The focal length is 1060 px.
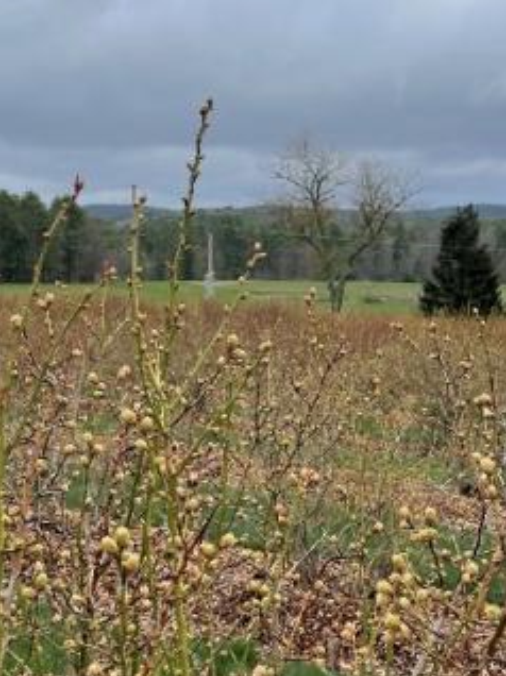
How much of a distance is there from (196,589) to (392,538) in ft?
19.8

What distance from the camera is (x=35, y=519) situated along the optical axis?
326 centimetres

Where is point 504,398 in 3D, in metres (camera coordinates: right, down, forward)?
(3.00, 0.72, 12.69)

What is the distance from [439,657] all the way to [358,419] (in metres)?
7.99

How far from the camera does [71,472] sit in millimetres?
3482

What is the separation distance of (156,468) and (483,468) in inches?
22.1

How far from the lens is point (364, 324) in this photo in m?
20.3

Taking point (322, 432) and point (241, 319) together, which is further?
point (241, 319)

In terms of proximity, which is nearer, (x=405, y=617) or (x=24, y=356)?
(x=405, y=617)

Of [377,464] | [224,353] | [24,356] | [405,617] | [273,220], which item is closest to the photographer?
[405,617]

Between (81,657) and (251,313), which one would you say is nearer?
(81,657)

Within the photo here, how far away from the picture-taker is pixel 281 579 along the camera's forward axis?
8.25ft

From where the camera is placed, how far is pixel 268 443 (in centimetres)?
808

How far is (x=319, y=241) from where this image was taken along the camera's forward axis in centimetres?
4760

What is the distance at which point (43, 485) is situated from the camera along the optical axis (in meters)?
3.01

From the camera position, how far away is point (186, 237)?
257cm

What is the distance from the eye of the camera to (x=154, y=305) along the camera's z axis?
11.3 meters

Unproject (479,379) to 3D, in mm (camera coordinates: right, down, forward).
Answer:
(3075, 566, 14481)

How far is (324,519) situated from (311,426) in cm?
150

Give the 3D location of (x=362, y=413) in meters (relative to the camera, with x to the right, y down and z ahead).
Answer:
(0.89, 0.62, 8.65)

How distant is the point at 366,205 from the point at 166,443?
48.2m

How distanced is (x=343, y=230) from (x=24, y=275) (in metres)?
23.2

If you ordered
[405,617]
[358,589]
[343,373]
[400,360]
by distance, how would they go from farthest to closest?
[400,360], [343,373], [358,589], [405,617]
